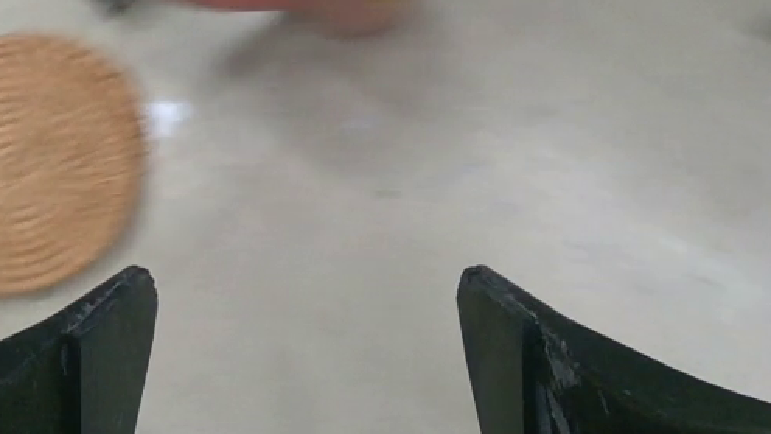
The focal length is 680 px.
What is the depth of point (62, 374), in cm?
9.0
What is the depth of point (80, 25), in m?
0.30
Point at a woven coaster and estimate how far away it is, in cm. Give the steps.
Location: (24, 161)
Edges: (2, 38), (41, 288)
Size in the image = √((41 - 2)² + (288 - 38)²) = 253 px
True size ≈ 11.4 cm
Depth = focal length · true size / size in the image = 680 · 11.4 / 253 = 30.6 cm
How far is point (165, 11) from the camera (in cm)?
30.3
